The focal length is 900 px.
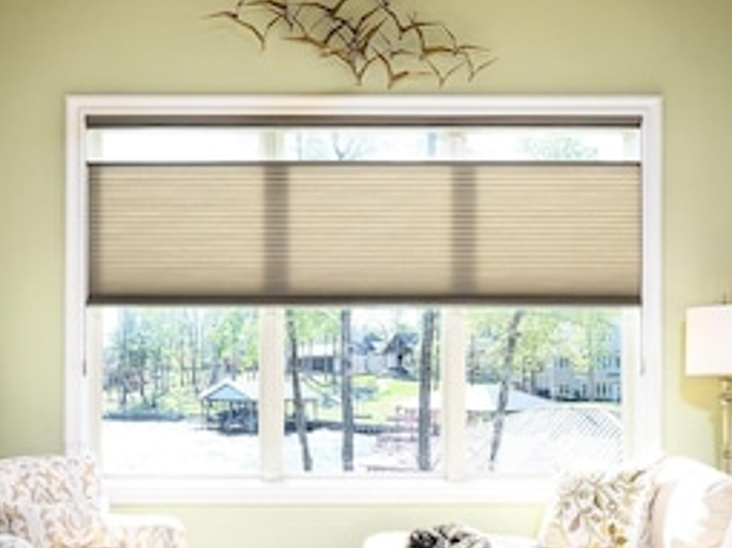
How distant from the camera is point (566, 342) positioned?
175 inches

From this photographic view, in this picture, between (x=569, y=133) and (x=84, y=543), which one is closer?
(x=84, y=543)

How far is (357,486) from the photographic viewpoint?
432 centimetres

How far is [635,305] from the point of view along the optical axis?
4370 mm

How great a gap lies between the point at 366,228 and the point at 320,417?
0.96 meters

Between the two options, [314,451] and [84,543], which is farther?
[314,451]

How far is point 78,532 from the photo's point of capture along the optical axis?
367 cm

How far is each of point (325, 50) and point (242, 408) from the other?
69.8 inches

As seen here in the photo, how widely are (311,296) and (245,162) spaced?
2.37 ft

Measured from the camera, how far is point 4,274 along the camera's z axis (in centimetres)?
430

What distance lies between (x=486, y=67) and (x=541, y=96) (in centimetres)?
29

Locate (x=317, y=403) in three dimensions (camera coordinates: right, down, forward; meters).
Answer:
(-0.25, 0.65, 4.44)

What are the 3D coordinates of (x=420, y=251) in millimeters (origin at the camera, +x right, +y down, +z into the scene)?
(257, -100, 4357)

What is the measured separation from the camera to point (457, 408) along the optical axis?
14.5 ft

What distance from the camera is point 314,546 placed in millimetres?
4255

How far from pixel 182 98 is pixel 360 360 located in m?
1.51

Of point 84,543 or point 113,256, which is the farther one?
point 113,256

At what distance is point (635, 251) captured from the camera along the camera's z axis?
439cm

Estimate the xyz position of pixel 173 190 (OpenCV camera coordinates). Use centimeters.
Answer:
(-93, -39, 437)

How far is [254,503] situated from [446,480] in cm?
95

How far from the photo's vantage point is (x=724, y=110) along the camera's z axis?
443 centimetres
